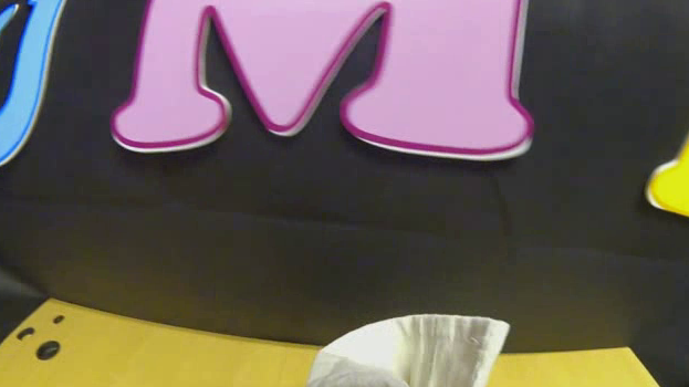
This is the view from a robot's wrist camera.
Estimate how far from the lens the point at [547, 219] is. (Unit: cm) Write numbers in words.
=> twenty-seven centimetres
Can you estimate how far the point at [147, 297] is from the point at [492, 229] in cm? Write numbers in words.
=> forty-two centimetres
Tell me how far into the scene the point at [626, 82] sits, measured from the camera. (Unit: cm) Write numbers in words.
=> twenty-one centimetres
